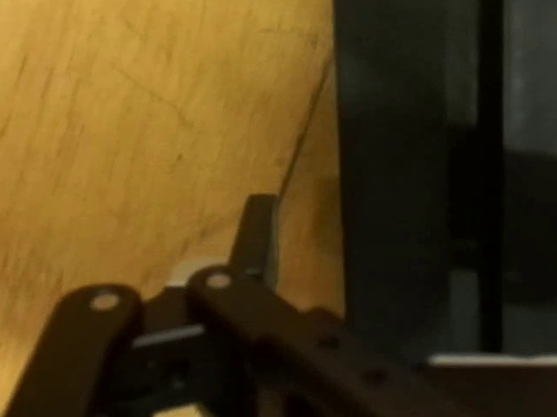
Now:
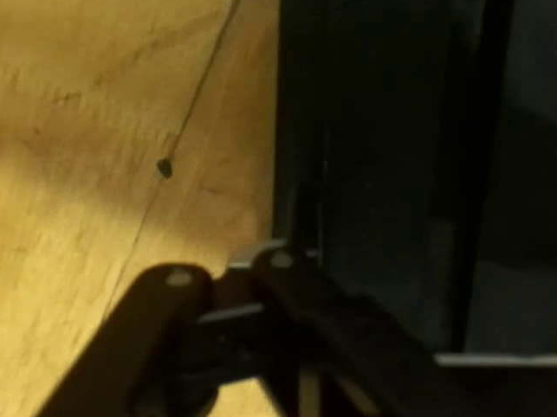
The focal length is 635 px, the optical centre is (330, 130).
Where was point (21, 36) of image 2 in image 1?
[64, 239]
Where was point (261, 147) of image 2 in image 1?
hidden
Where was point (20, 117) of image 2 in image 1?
hidden
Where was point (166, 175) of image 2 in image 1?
hidden
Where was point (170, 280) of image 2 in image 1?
on the gripper
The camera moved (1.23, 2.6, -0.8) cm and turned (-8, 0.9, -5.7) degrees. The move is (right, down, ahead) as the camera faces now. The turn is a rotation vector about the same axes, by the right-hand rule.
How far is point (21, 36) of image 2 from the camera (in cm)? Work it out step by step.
Match in image 1: (64, 239)
Lens distortion: small
Without the rotation = (64, 239) rotated by (8, -0.9, 5.7) degrees = (50, 123)
Shift in y = 123 − 36 = 87 px
Pixels from centre = 123 − 130 = -7 px
Depth = (focal length × move down − pixels from centre × move ahead) ÷ shift = (635 × 2.6 − (-7) × (-0.8)) ÷ 87 = (1651 − 5.6) ÷ 87 = 1645.4 ÷ 87 = 18.9 cm
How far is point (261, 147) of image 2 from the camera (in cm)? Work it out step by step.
Match in image 1: hidden, so can't triangulate
Estimated depth ≈ 20.0 cm
